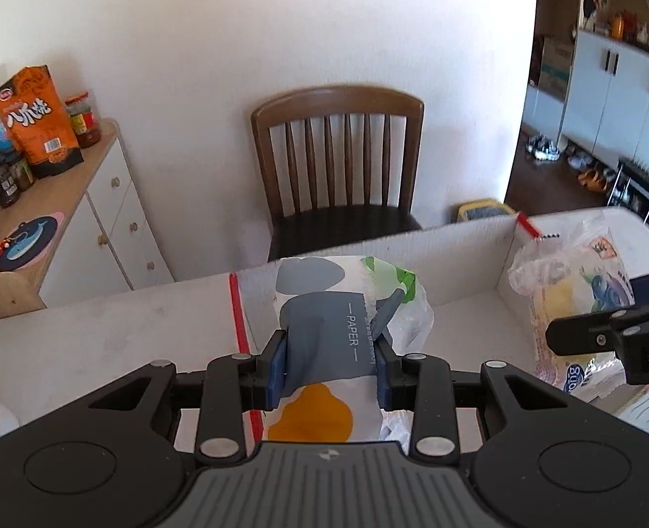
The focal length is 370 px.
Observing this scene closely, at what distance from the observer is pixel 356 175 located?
989 millimetres

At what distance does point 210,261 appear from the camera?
1069 mm

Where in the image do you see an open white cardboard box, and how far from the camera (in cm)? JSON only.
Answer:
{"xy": [455, 258], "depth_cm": 35.4}

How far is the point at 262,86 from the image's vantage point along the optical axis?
2.592ft

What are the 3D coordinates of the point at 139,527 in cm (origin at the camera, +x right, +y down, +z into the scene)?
(-2.6, 3.8, 3.7)

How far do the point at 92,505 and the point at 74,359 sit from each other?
0.396 metres

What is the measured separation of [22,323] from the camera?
0.370 meters

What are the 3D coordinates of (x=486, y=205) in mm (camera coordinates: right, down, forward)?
(491, -173, 1015)

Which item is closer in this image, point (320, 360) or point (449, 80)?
point (320, 360)

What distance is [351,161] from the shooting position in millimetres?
936

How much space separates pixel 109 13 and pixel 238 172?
54.8 centimetres

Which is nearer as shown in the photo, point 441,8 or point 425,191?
point 441,8

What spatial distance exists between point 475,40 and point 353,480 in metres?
0.931

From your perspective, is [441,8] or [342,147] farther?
[342,147]

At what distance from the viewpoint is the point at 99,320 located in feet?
1.245

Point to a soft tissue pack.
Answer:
(327, 312)

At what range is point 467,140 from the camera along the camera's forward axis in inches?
34.66

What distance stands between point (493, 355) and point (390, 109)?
0.695 meters

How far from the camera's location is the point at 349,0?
0.662m

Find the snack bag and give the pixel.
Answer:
[573, 278]
